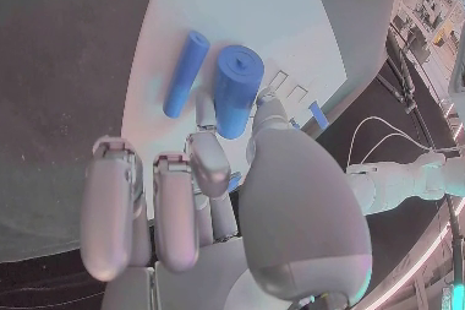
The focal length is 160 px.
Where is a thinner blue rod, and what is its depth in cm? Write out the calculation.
Location: (185, 72)
Endpoints: (167, 116), (201, 34)
Size in pixels = sqrt((201 - 167)**2 + (116 - 34)**2) = 89 px
True size ~ 5.0 cm
Distance = focal length * true size / size in pixels = 160 * 5.0 / 89 = 9.0 cm
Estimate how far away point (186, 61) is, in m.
0.088
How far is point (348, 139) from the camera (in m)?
0.689
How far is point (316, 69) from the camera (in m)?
0.211
